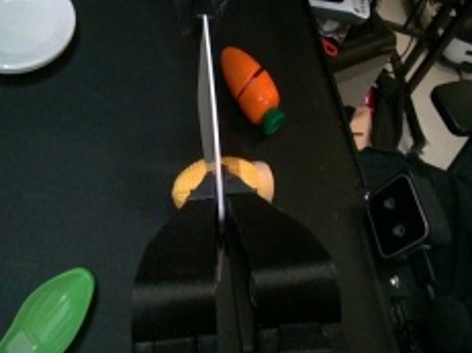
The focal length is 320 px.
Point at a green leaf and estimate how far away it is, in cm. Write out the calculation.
Position in the image: (48, 321)
Endpoints: (21, 305), (70, 341)
Apparent size = sqrt((70 - 21)**2 + (341 - 305)**2) = 61 px
Actual size ~ 3.5 cm
Distance from the camera = focal length * actual size / apparent size = 320 * 3.5 / 61 = 18.4 cm
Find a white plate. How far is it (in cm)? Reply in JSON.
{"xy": [15, 23], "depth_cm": 30.7}
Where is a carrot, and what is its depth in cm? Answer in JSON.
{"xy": [254, 86], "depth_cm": 30.2}
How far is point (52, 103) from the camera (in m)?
0.282
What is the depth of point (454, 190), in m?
0.541
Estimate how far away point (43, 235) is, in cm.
23.0
